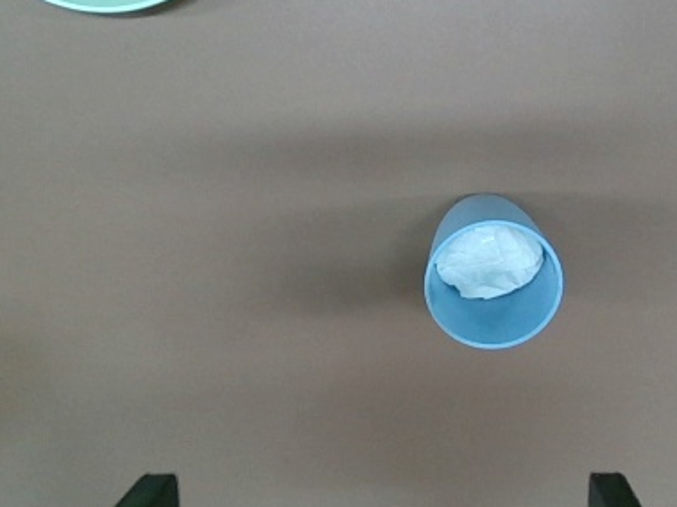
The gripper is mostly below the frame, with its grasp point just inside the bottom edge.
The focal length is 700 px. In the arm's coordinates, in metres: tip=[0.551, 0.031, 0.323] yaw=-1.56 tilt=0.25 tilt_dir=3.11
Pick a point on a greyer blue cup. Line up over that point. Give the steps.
Greyer blue cup: at (495, 273)
Where the gripper would land: (418, 157)
Gap right in the image ≈ 0.049 m
Gap up in the image ≈ -0.065 m
Image right, in the arm's axes = (cos(yaw), sin(yaw)) = (cos(-1.56), sin(-1.56)) = (0.011, -1.000)
Image up, in the arm's axes = (-sin(yaw), cos(yaw)) = (1.000, 0.011)
Move = gap right × image right + gap up × image up = 0.049 × (0.011, -1.000) + (-0.065) × (1.000, 0.011) = (-0.064, -0.050) m
Target = tip + move = (0.551, 0.031) + (-0.064, -0.050) = (0.487, -0.019) m
Distance to move = √((-0.064)² + (-0.050)²) = 0.081 m
Lined up already (within 0.02 m)? 0.081 ≥ 0.02, so no
